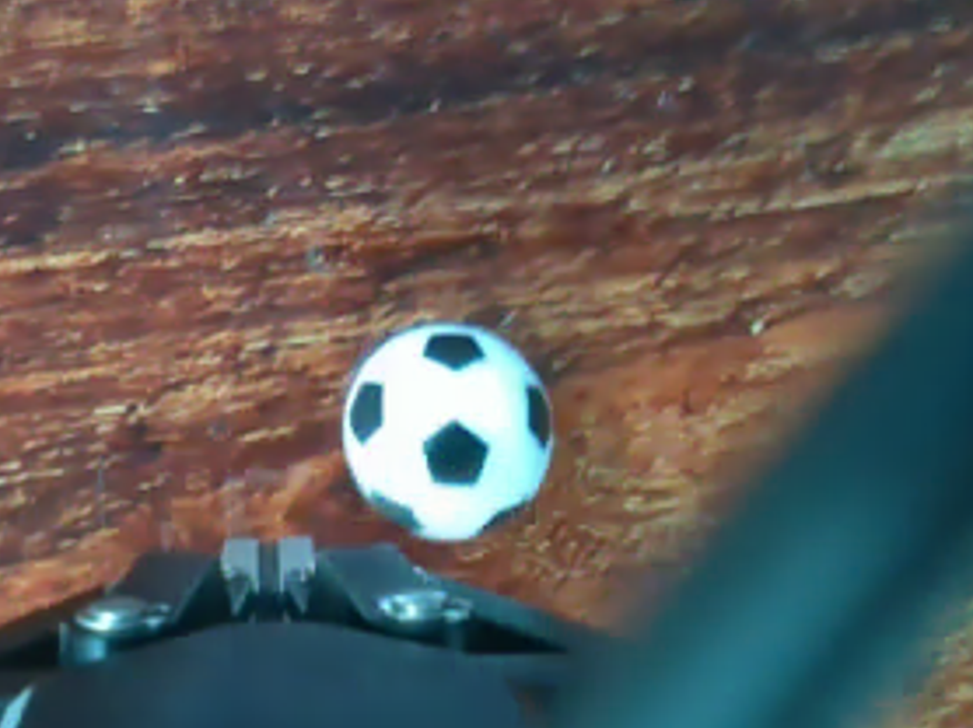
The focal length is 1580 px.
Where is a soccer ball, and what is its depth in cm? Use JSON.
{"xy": [446, 414], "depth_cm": 27.6}
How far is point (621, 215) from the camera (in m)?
0.292
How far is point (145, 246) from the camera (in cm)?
29.5
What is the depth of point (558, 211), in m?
0.293
